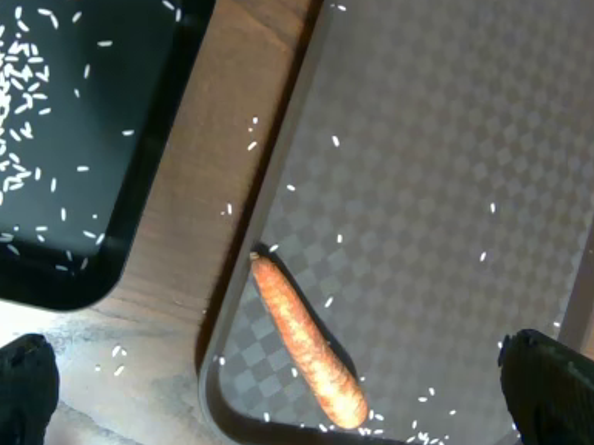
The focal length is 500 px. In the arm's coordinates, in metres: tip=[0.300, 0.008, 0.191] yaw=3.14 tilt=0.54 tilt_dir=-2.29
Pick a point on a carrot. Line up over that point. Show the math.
Carrot: at (327, 376)
Where the gripper would land: (141, 221)
Offset right in the image ≈ 0.104 m
Offset up in the image ≈ -0.095 m
Image right, in the arm's axes = (cos(yaw), sin(yaw)) = (cos(3.14), sin(3.14)) = (-1.000, 0.002)
Image up, in the arm's axes = (-sin(yaw), cos(yaw)) = (-0.002, -1.000)
Move = offset right × image right + offset up × image up = 0.104 × (-1.000, 0.002) + (-0.095) × (-0.002, -1.000) = (-0.104, 0.095) m
Target = tip + move = (0.300, 0.008) + (-0.104, 0.095) = (0.196, 0.103) m
Distance to move = √((-0.104)² + 0.095²) = 0.141 m
Lined up before the move (within 0.02 m)? 0.141 ≥ 0.02, so no
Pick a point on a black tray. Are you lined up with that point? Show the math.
Black tray: at (479, 82)
Where the gripper would land: (141, 221)
Offset right in the image ≈ 0.230 m
Offset up in the image ≈ 0.089 m
Image right, in the arm's axes = (cos(yaw), sin(yaw)) = (cos(3.14), sin(3.14)) = (-1.000, 0.002)
Image up, in the arm's axes = (-sin(yaw), cos(yaw)) = (-0.002, -1.000)
Move = offset right × image right + offset up × image up = 0.230 × (-1.000, 0.002) + 0.089 × (-0.002, -1.000) = (-0.230, -0.089) m
Target = tip + move = (0.300, 0.008) + (-0.230, -0.089) = (0.070, -0.081) m
Distance to move = √((-0.230)² + (-0.089)²) = 0.247 m
Lined up (within 0.02 m)? 0.247 ≥ 0.02, so no
